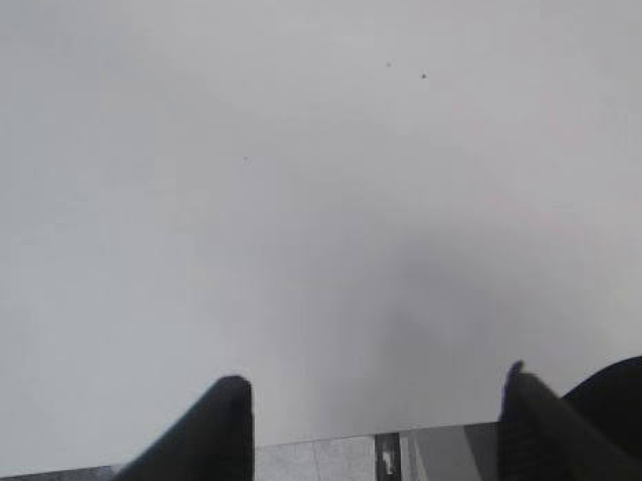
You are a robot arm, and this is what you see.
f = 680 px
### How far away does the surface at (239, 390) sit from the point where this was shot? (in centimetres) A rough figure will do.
approximately 11 centimetres

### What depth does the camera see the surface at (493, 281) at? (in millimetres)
approximately 294 millimetres

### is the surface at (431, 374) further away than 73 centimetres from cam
no

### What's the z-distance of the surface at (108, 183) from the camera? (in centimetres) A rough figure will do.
approximately 29 centimetres

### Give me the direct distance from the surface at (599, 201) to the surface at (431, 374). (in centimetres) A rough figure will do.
approximately 11 centimetres

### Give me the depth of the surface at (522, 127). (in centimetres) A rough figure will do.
approximately 28 centimetres

